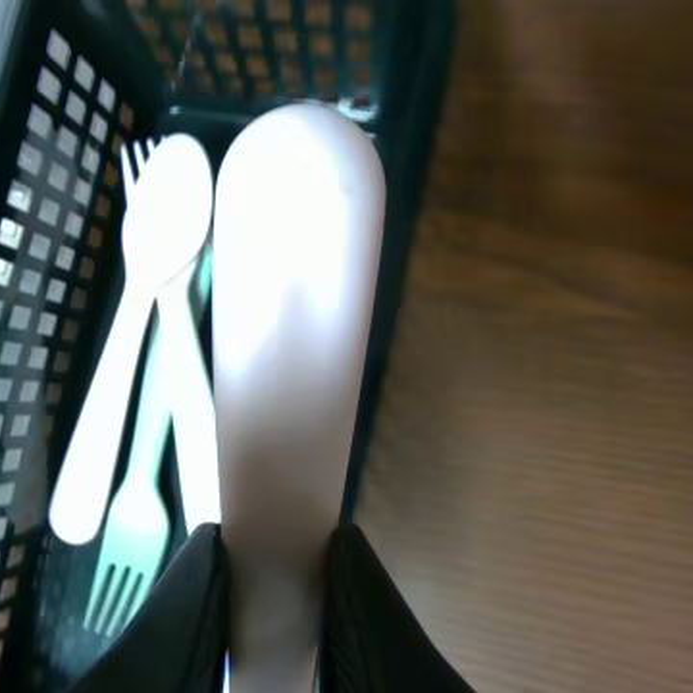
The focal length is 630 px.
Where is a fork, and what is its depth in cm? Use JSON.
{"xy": [137, 520], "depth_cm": 24.4}
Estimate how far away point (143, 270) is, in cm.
23.7
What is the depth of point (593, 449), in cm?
22.1
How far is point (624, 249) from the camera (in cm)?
22.7
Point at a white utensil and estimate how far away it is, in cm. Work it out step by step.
Location: (168, 212)
Opposite edges: (78, 543), (189, 138)
Apparent size = √((189 - 78)² + (543 - 138)²) = 420 px
Physical size ≈ 16.0 cm
Distance = focal length × physical size / apparent size = 630 × 16.0 / 420 = 24.0 cm
